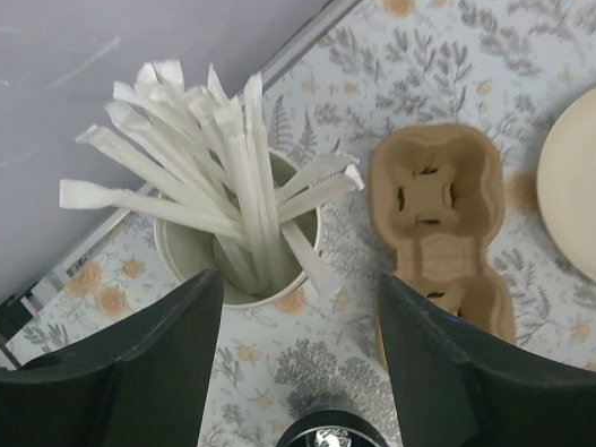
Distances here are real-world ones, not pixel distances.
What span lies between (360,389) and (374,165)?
20.5 centimetres

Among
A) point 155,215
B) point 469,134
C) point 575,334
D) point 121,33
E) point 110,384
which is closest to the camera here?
point 110,384

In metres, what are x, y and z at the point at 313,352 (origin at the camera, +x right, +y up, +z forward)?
(0.015, -0.120, 0.411)

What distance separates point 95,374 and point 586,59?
0.508 m

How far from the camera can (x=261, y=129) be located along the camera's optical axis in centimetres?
23.6

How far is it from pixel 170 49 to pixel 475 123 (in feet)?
0.933

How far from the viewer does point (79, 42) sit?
285mm

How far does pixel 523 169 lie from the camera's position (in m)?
0.417

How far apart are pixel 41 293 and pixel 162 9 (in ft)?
1.019

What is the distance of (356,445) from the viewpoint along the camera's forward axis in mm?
346

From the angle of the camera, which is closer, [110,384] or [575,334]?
[110,384]

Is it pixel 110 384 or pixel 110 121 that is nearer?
pixel 110 384

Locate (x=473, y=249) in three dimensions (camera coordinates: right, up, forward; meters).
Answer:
(0.139, -0.021, 0.349)

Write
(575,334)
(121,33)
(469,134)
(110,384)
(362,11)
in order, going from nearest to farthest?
(110,384) < (121,33) < (469,134) < (575,334) < (362,11)

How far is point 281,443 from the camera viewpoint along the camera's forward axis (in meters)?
0.291

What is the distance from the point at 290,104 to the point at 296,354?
0.240m

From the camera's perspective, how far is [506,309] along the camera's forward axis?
338mm

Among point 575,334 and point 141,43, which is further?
point 575,334

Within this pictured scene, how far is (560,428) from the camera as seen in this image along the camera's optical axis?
48 mm

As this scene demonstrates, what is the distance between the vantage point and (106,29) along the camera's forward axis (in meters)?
0.292

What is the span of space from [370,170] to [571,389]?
1.069ft

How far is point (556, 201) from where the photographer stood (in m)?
0.403

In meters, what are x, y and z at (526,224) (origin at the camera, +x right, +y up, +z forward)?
(0.214, -0.001, 0.411)
